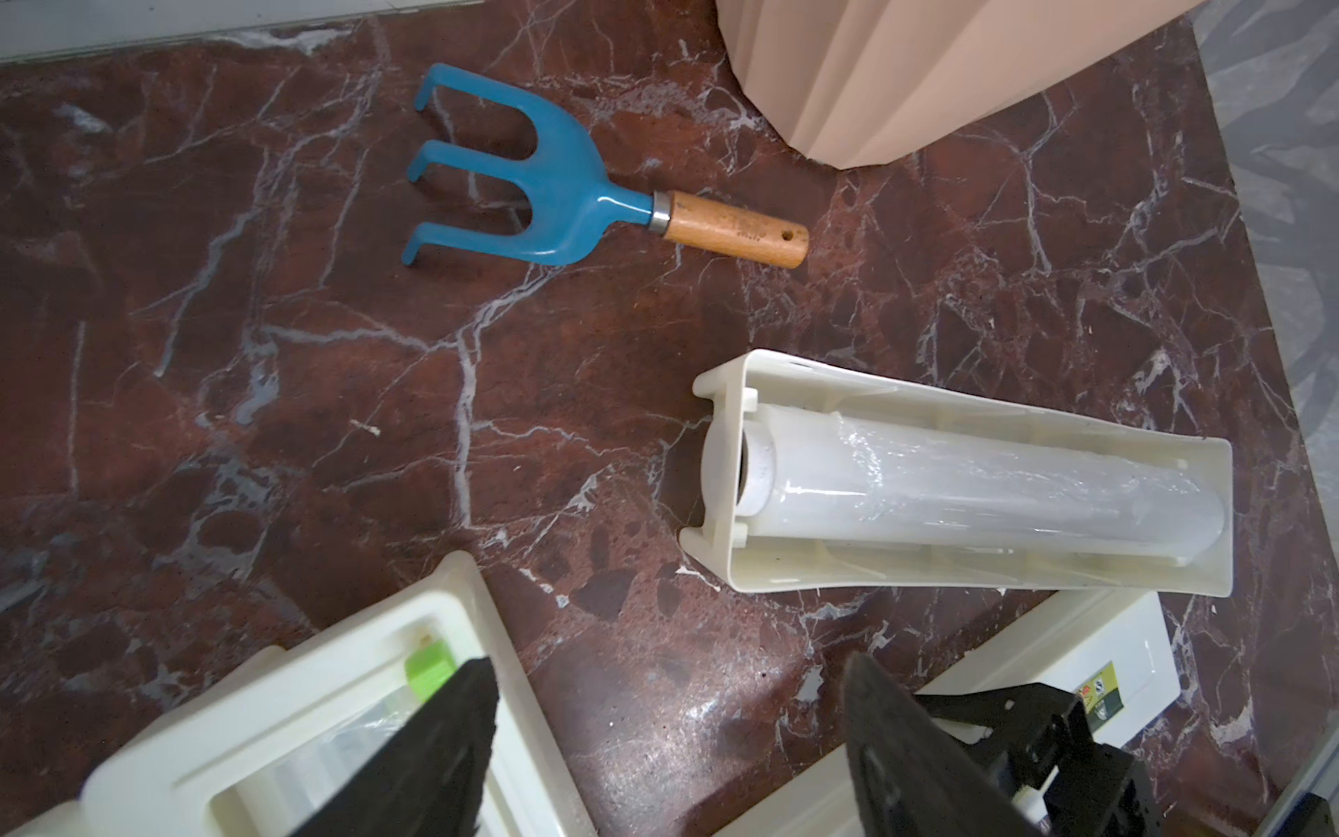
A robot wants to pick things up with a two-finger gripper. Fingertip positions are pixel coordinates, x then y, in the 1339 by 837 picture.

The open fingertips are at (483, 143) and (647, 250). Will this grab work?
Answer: No

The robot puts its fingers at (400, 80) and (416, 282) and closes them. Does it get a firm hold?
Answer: No

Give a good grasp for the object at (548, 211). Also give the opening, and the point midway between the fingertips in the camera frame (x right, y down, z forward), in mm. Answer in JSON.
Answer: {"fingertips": [[571, 109], [579, 290]], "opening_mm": 84, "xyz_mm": [-45, -98, 228]}

